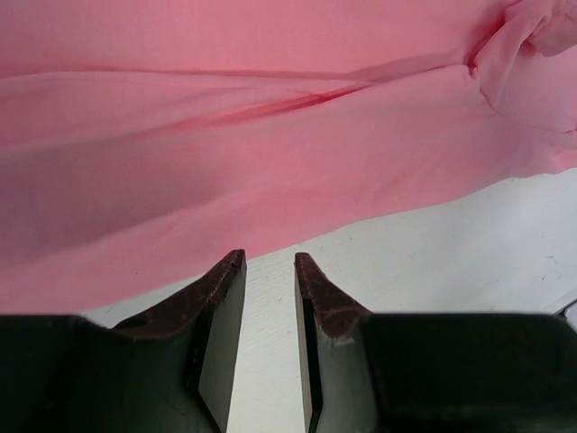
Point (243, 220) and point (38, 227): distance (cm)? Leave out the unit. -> 9.5
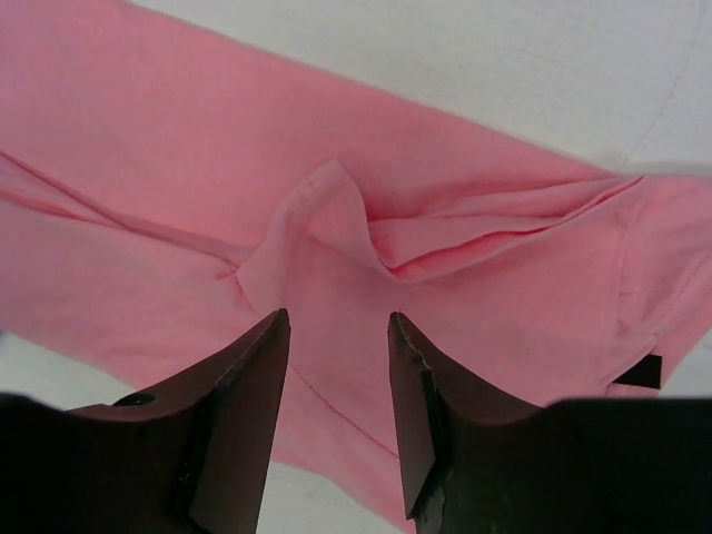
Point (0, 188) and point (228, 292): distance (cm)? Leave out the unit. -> 15.1
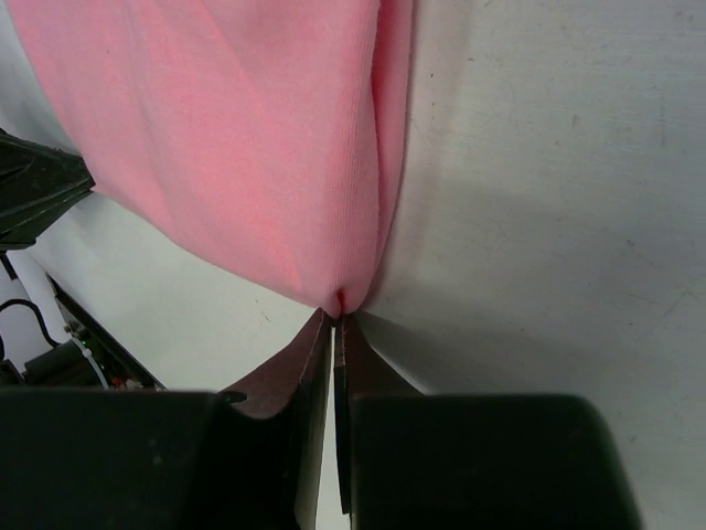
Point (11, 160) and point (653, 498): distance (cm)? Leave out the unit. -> 30.6
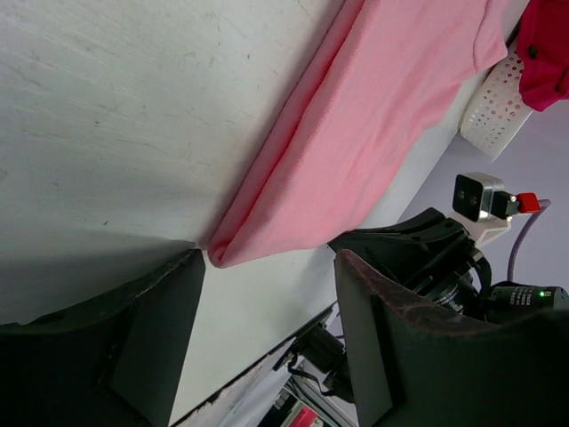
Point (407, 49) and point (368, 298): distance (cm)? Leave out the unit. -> 13.6
